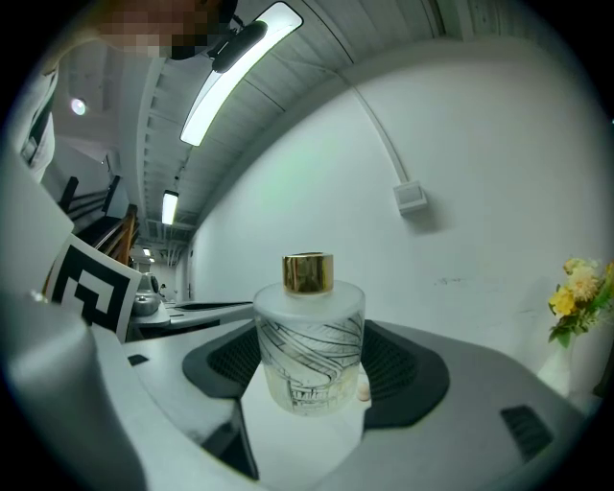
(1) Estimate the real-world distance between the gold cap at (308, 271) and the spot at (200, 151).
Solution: 204.3 cm.
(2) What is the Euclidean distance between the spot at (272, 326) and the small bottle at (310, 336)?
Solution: 1.9 cm.
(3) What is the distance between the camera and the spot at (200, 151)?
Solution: 125.2 cm.
